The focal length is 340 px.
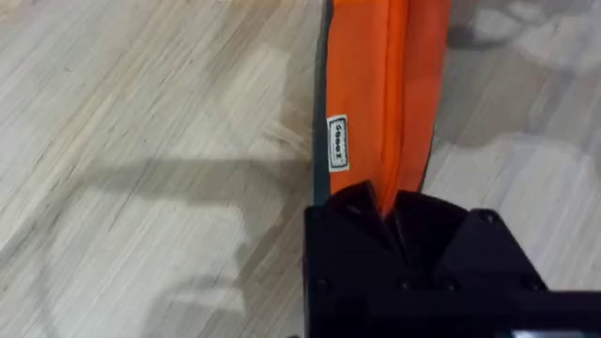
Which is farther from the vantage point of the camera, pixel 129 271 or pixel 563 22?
pixel 563 22

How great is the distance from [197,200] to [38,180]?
103 mm

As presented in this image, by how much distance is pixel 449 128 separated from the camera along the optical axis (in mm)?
291

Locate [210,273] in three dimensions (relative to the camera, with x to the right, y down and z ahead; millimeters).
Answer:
(-62, 72, 243)

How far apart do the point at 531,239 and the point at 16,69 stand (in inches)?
16.47

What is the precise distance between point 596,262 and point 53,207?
0.443m

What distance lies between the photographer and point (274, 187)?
25.8 centimetres

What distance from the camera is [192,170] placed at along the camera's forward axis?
24.7cm

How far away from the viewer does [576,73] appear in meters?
0.322

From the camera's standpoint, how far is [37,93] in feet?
0.762

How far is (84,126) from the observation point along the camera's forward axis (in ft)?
0.774

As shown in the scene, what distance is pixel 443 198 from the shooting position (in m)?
0.284

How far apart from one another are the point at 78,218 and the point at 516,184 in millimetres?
347

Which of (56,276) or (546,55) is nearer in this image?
(56,276)

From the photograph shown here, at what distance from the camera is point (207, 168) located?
0.249 metres

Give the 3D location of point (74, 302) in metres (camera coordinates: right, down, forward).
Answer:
(-0.147, 0.086, 0.225)

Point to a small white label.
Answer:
(337, 142)

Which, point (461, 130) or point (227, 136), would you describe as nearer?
point (227, 136)
